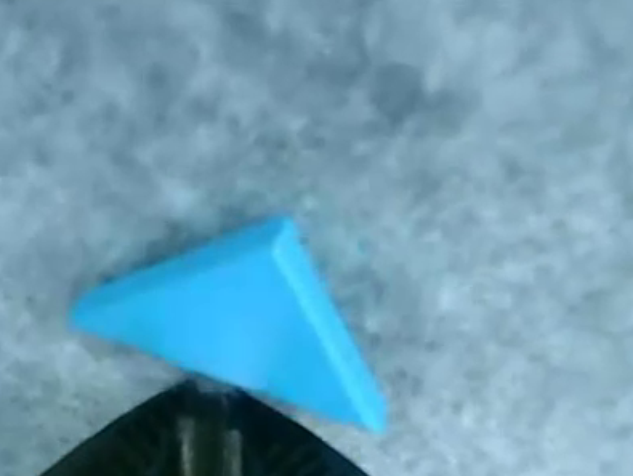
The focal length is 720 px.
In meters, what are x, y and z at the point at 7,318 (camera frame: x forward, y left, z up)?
(0.111, 0.049, -0.013)

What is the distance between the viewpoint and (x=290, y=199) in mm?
97

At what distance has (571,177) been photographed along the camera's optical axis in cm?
9.2

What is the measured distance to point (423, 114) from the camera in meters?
0.090

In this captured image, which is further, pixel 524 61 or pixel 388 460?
pixel 388 460

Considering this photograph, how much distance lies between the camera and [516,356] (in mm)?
106

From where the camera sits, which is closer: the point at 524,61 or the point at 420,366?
the point at 524,61

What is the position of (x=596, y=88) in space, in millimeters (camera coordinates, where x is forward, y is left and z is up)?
(86, -32, 17)

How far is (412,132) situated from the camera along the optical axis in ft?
0.298

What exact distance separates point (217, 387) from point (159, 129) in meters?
0.042

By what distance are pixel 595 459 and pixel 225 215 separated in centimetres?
6.8

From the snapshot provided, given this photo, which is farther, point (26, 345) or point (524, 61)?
point (26, 345)

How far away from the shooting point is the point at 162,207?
99 millimetres

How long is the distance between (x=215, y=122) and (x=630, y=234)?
55mm

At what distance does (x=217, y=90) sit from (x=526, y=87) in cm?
3.7

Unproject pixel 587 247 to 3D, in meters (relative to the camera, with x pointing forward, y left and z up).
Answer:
(0.097, -0.035, -0.001)

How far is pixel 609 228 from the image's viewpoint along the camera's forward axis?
3.74 inches

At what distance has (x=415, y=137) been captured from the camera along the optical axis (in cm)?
9.1

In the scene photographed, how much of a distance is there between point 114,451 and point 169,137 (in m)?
0.045

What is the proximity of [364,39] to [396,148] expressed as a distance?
1.4 centimetres

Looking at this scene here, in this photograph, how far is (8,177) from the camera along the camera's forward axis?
0.325 feet
